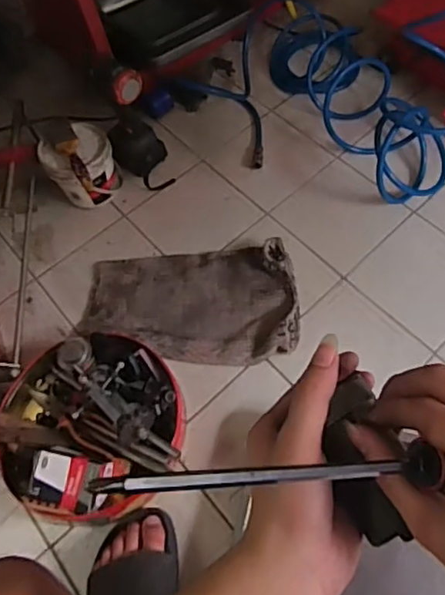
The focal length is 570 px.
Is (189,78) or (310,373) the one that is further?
(189,78)

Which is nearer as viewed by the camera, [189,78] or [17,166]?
[17,166]

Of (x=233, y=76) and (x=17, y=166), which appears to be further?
(x=233, y=76)

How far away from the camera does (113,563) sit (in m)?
0.833

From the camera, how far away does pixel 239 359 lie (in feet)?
3.132

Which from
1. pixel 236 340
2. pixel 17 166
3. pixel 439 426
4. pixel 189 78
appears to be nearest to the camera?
pixel 439 426

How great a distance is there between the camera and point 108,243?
112.1cm

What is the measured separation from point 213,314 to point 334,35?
26.84 inches

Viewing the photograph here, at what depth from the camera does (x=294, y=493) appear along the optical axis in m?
0.331

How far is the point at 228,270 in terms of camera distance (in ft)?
3.392

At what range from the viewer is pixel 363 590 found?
80.2 cm

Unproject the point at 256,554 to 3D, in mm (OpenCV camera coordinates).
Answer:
(20, 131, 331)

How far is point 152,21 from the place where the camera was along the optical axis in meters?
1.276

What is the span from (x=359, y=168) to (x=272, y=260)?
28.5 centimetres

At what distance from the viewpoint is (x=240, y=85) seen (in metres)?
1.267

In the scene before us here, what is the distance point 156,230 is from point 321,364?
2.632 feet

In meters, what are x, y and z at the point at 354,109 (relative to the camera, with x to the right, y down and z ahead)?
(0.290, -0.414, 1.185)

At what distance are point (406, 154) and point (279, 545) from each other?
928mm

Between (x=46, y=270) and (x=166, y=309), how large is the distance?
0.260 m

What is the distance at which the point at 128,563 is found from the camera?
2.727 ft

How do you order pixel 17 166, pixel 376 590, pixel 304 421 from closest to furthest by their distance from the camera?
pixel 304 421, pixel 376 590, pixel 17 166

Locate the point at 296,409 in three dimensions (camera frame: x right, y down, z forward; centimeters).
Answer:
(4.4, 6.2, 34.6)

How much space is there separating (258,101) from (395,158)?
33.9cm
